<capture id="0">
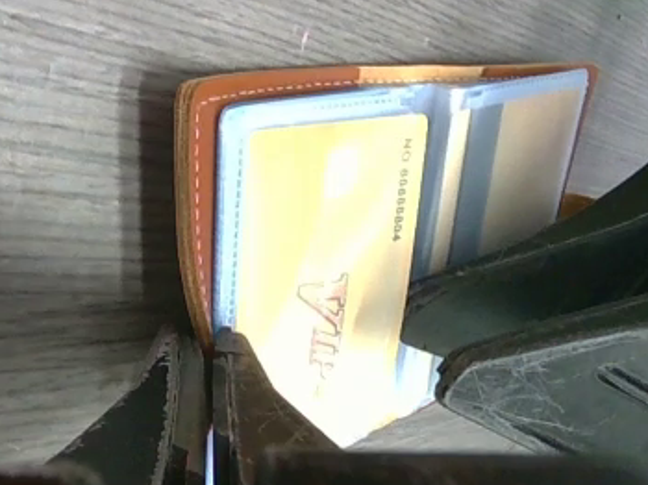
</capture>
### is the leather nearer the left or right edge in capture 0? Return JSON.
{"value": "left"}

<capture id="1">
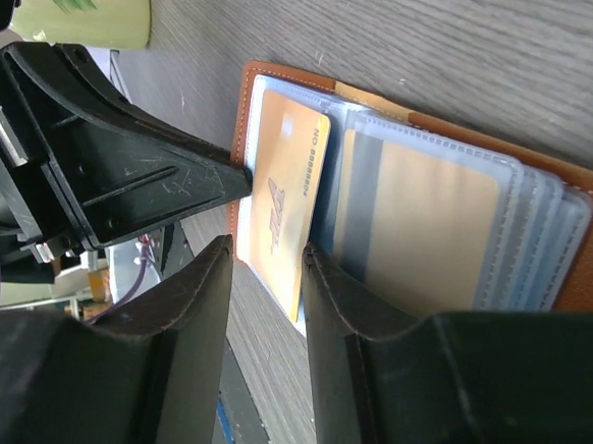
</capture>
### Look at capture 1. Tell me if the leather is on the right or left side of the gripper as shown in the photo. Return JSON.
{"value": "right"}

